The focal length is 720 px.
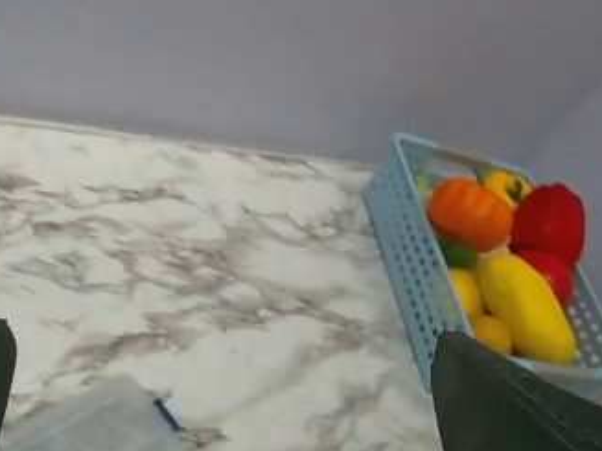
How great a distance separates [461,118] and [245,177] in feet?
1.022

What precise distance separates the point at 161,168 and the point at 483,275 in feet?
1.096

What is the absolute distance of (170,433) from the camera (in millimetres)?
486

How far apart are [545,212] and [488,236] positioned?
131 mm

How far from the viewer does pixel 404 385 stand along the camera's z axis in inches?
26.90

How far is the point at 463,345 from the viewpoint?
134 millimetres

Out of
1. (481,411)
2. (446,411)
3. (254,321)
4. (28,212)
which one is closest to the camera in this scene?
(481,411)

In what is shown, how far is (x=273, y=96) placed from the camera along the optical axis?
2.549ft

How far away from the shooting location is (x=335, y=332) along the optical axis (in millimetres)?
686

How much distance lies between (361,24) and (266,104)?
0.128 metres

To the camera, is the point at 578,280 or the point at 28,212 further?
the point at 578,280

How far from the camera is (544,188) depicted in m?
0.821

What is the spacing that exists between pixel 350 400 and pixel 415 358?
0.340 ft

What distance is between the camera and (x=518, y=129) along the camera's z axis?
0.990m

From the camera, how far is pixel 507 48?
2.792 feet

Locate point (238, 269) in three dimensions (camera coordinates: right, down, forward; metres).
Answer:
(-0.060, 0.042, 0.679)

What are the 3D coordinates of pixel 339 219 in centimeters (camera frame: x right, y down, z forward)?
(4.2, -0.5, 80.4)

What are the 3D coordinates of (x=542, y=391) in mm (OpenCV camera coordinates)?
(36, 25, 110)

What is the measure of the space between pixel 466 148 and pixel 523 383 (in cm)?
89.9

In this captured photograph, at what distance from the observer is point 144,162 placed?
28.04 inches

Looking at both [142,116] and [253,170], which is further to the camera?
[253,170]

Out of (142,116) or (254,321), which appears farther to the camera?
(142,116)

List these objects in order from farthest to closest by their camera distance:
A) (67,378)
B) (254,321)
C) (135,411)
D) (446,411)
(254,321) → (67,378) → (135,411) → (446,411)
